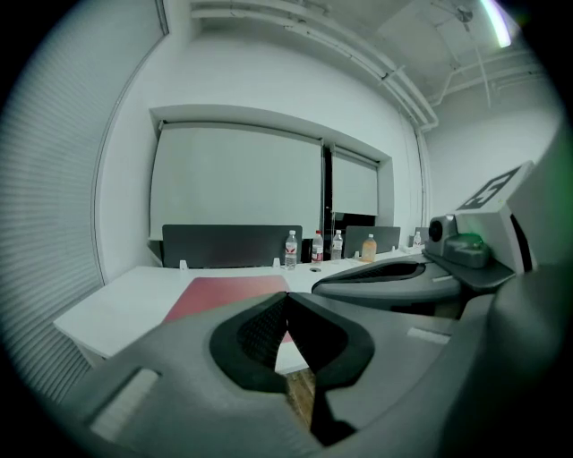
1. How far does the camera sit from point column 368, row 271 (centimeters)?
About 9.3 cm.
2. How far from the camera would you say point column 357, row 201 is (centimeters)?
About 128.1 cm.
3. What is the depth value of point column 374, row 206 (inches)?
About 54.4 in.
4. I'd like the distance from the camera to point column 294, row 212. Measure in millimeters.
About 1009 mm.
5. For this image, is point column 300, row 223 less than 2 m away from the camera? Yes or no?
Yes.
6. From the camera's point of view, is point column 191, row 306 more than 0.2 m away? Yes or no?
Yes.
